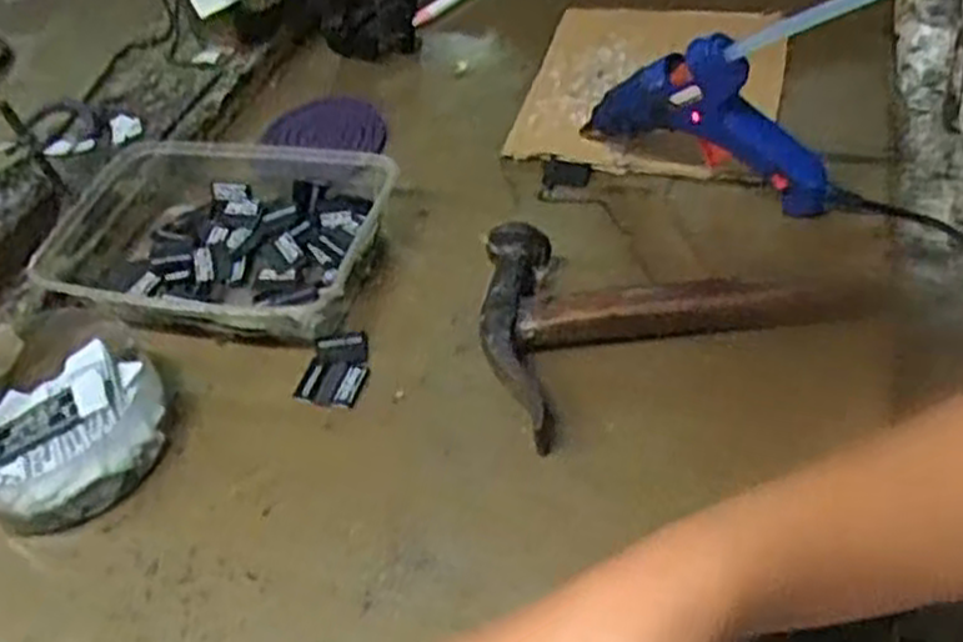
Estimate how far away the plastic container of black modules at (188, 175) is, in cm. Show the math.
Endpoints: (52, 228), (375, 259)
Real size ≈ 17.6 cm
Size in the image = √((375 - 52)² + (259 - 228)²) = 324 px
Focal length ≈ 930 px
Depth = focal length × real size / size in the image = 930 × 17.6 / 324 = 50.5 cm
